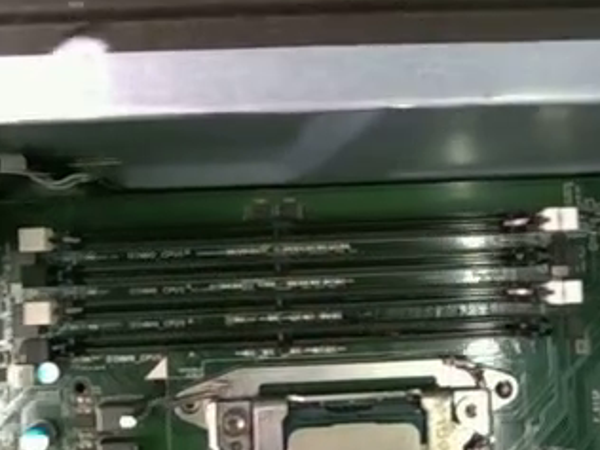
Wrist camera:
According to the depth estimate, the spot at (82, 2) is seven centimetres from the camera.
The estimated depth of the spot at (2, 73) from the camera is seven centimetres.
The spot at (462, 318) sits twenty-three centimetres from the camera.
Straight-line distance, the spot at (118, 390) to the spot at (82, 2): sixteen centimetres.
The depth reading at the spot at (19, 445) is twenty-one centimetres.
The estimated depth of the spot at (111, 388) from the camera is twenty-two centimetres.
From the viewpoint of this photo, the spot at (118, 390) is twenty-two centimetres away.
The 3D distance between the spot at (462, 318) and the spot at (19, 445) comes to fourteen centimetres.
